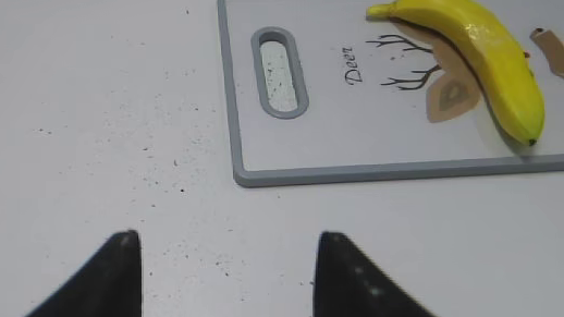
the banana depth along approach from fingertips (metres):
0.309
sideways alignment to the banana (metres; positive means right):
0.208
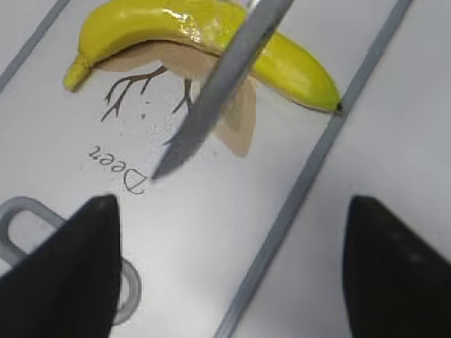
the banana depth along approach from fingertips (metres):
0.256
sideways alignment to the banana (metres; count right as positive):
-0.033
